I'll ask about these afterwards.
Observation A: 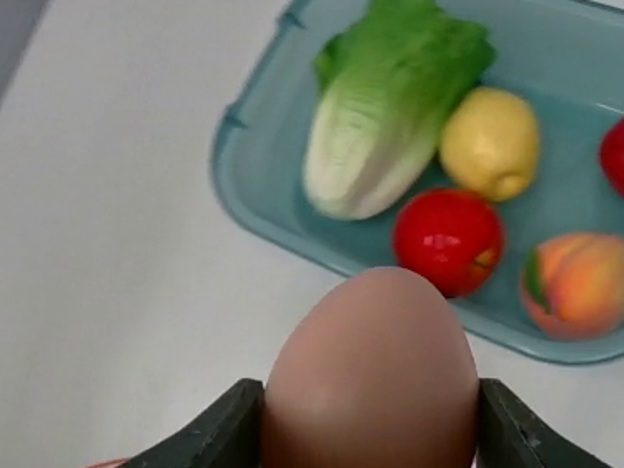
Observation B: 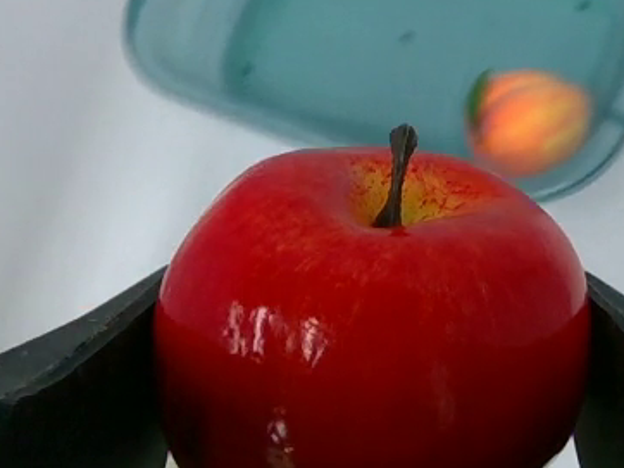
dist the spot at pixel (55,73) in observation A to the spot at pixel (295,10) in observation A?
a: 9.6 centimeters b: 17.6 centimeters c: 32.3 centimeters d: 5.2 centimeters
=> c
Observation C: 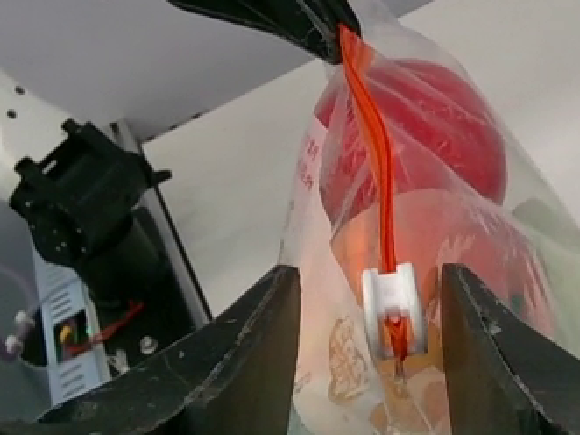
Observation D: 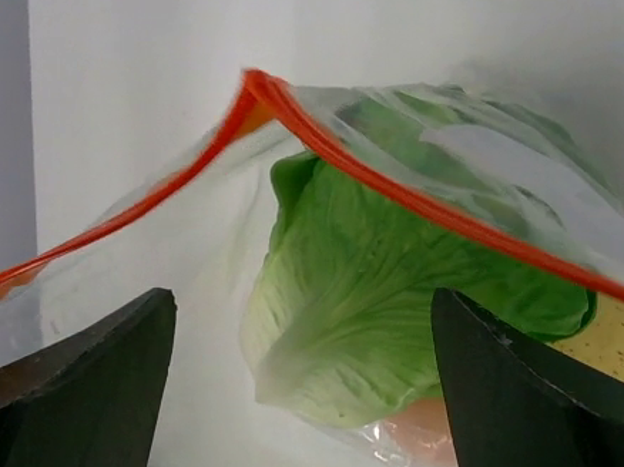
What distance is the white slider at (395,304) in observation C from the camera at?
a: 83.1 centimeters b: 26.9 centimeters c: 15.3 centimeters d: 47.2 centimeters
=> c
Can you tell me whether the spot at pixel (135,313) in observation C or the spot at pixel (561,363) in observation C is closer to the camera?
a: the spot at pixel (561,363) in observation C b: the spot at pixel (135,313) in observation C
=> a
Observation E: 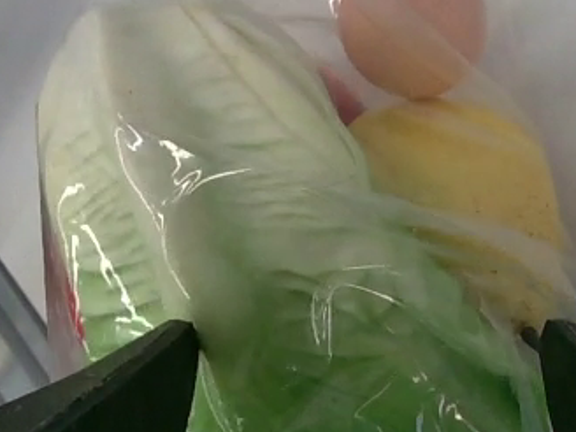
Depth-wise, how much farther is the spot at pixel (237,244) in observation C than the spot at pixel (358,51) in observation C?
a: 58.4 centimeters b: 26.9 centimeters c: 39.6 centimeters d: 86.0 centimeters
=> c
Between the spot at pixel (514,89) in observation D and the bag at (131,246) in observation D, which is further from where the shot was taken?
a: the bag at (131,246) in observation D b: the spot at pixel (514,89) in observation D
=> a
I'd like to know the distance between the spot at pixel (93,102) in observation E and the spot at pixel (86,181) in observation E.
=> 1.8 centimeters
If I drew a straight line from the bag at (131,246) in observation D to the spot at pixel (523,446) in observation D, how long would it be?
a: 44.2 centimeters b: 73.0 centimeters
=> a
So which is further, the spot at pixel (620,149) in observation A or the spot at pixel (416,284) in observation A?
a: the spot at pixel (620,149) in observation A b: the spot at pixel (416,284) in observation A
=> a
